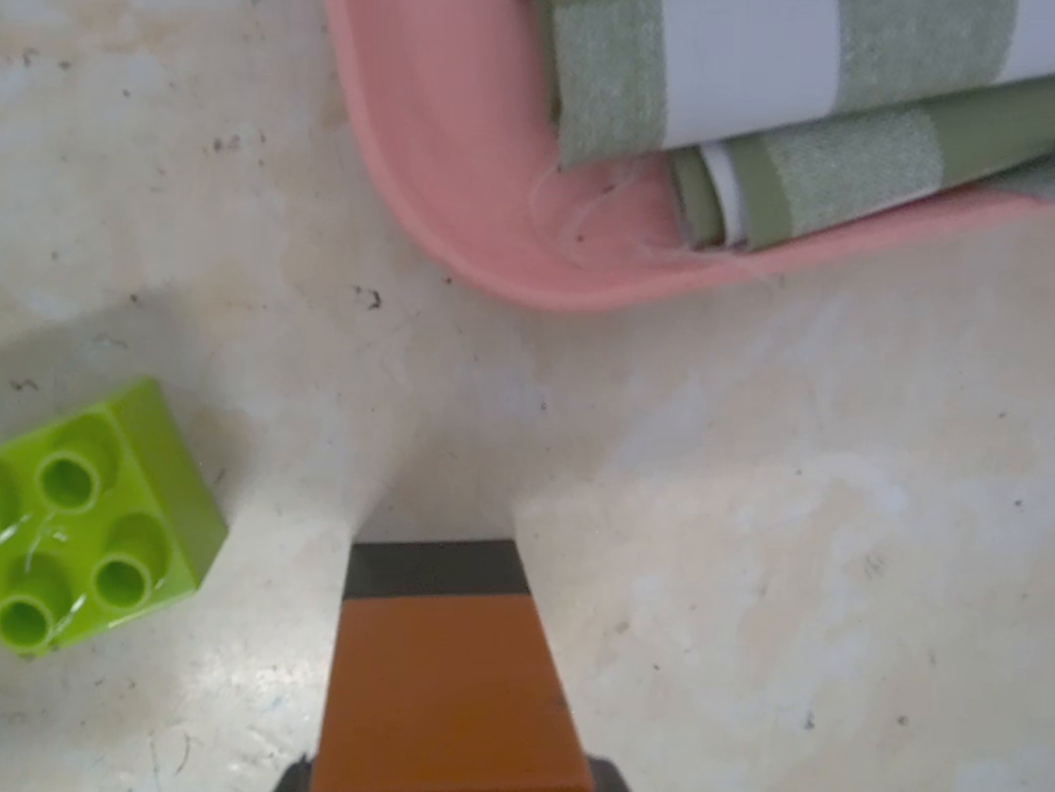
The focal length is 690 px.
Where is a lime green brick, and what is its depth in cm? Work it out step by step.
Position in the image: (82, 530)
Edges: (37, 430), (121, 622)
Apparent size = √((121 − 37)² + (622 − 430)²) = 210 px
True size ≈ 3.0 cm
Depth = focal length × true size / apparent size = 690 × 3.0 / 210 = 9.9 cm
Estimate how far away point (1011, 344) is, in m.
0.130
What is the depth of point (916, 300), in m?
0.127
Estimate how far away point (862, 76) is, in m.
0.101
